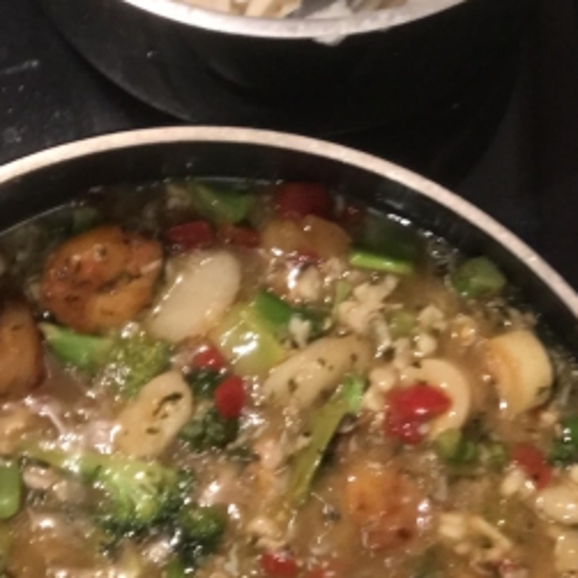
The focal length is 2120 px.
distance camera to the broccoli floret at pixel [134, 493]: 592 millimetres.
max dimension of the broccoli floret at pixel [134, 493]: 36 millimetres.
